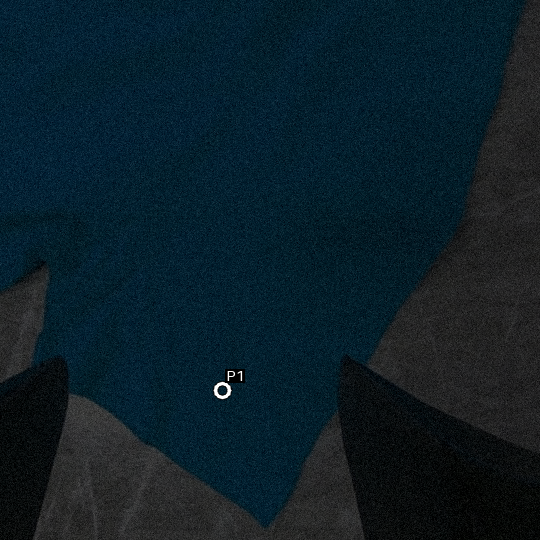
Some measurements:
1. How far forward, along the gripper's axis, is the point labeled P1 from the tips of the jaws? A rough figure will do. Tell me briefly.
Estimated 6 cm.
